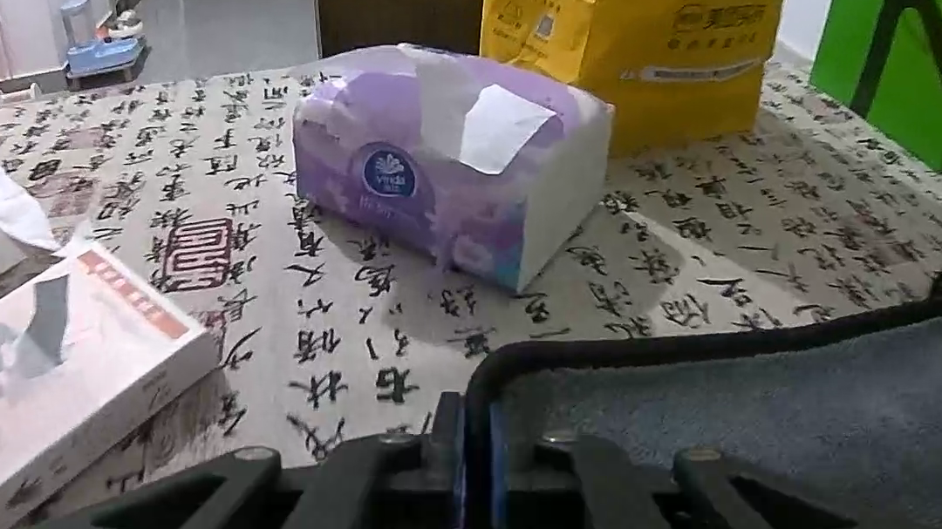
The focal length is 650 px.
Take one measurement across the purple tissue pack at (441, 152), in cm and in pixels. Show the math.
Actual size ≈ 15.5 cm
Edges: (299, 101), (593, 206)
Size in the image = √((593 − 299)² + (206 − 101)²) = 312 px
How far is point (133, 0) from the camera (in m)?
3.136
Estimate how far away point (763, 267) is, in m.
0.318
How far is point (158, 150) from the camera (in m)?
0.381
